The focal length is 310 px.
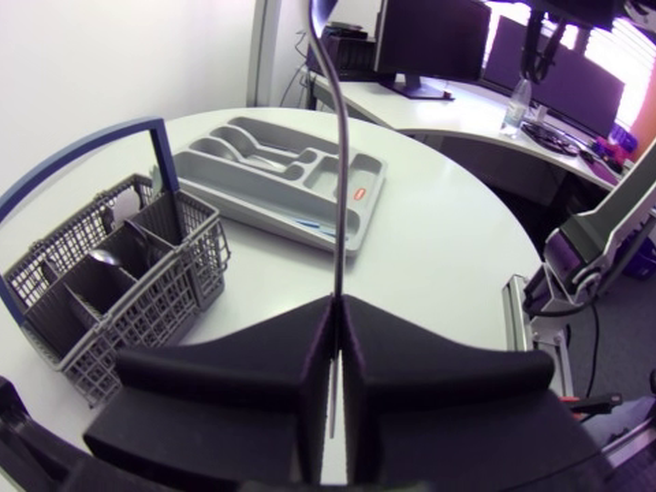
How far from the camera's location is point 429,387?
0.038 m

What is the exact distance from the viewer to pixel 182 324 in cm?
30.3

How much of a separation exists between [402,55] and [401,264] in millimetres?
975

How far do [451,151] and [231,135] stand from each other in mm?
1896

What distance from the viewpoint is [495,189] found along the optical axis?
2.116m

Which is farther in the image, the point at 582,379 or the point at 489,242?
the point at 582,379

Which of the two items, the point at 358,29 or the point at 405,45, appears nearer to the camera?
the point at 405,45

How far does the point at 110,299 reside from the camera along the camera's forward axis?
0.257 meters

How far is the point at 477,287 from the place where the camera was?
1.404 feet

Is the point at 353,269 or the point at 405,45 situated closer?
the point at 353,269

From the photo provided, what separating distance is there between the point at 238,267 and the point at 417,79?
131.1 cm

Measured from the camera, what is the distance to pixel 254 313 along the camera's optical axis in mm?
352

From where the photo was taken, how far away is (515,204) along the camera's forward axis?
2.056 meters

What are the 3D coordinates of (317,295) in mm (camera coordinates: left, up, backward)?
(13, -63, -386)

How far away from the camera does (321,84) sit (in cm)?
116.2

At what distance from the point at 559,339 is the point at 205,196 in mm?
537

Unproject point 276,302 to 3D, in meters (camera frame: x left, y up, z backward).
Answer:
(0.062, -0.069, -0.368)
